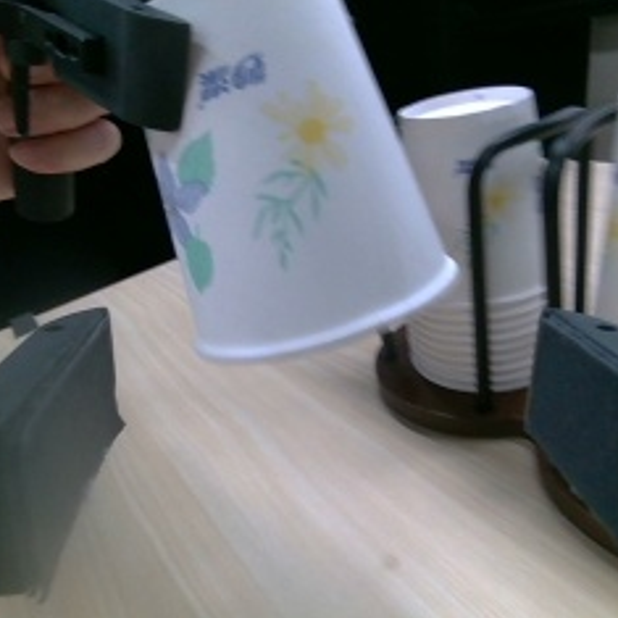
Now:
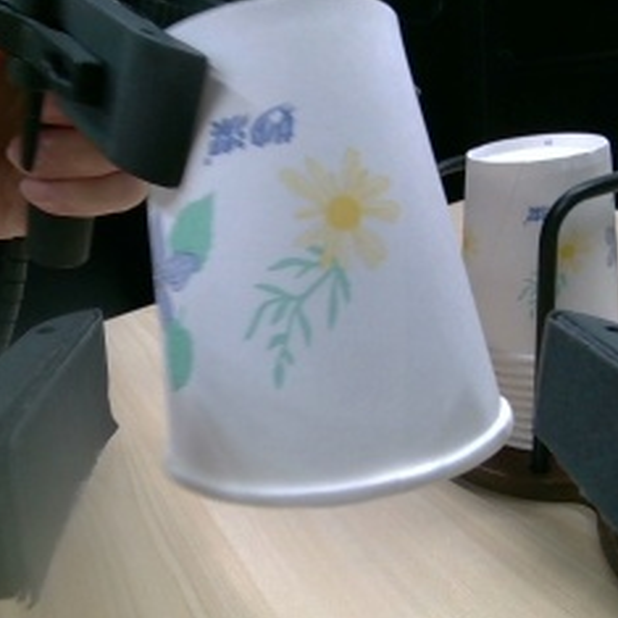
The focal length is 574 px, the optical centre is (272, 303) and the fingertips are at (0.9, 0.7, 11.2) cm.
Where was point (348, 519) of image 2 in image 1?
[307, 468]
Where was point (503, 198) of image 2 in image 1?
[434, 152]
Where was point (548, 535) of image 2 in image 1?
[491, 468]
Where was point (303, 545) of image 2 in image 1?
[267, 497]
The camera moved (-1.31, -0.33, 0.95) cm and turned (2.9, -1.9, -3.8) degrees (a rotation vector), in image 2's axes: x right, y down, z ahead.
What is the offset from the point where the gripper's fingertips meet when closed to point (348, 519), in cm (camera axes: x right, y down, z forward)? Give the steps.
In image 1: (307, 468)
Lens distortion: small
Without the rotation = (307, 468) rotated by (-2.9, 1.9, 3.8) degrees = (315, 503)
Shift in x = 315 − 348 = -33 px
Pixels from centre = 315 − 272 = 43 px
Depth = (focal length × move right − pixels from centre × move ahead) ÷ shift = (574 × (-1.31) − 43 × 0.95) ÷ (-33) = (-751.94 − 40.85) ÷ (-33) = -792.79 ÷ (-33) = 24.0 cm
Right of the camera = (x − centre x) × depth ÷ focal length = (348 − 272) × 24.0 ÷ 574 = 3.2 cm
Down from the camera = (y − centre y) × depth ÷ focal length = (519 − 303) × 24.0 ÷ 574 = 9.0 cm
From the fingertips = (right, down, depth) − fingertips = (3.2, 9.0, 24.0) − (0.9, 0.7, 11.2) = (2.3, 8.3, 12.8) cm
Is that point where the fingertips would close? no
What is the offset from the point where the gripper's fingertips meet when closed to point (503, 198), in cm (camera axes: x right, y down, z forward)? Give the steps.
In image 1: (434, 152)
Lens distortion: small
Without the rotation = (434, 152) rotated by (-2.9, 1.9, 3.8) degrees = (461, 193)
Shift in x = 461 − 503 = -42 px
Pixels from centre = 461 − 272 = 189 px
Depth = (focal length × move right − pixels from centre × move ahead) ÷ shift = (574 × (-1.31) − 189 × 0.95) ÷ (-42) = (-751.94 − 179.55) ÷ (-42) = -931.49 ÷ (-42) = 22.2 cm
Right of the camera = (x − centre x) × depth ÷ focal length = (503 − 272) × 22.2 ÷ 574 = 8.9 cm
Down from the camera = (y − centre y) × depth ÷ focal length = (198 − 303) × 22.2 ÷ 574 = -4.1 cm
From the fingertips = (right, down, depth) − fingertips = (8.9, -4.1, 22.2) − (0.9, 0.7, 11.2) = (8.0, -4.8, 11.0) cm
Is that point where the fingertips would close? no
